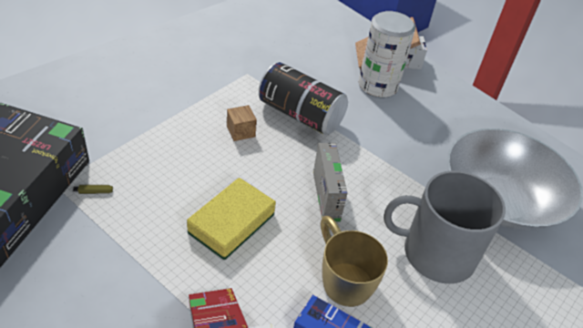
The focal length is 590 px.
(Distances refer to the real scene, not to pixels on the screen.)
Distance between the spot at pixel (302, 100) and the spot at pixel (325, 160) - 4.9 inches
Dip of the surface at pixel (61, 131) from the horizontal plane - 0 degrees
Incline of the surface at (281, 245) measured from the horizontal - 0 degrees
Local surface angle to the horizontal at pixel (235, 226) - 0 degrees
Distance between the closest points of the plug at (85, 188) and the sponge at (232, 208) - 4.5 inches
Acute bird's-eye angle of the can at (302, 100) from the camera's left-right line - 35 degrees
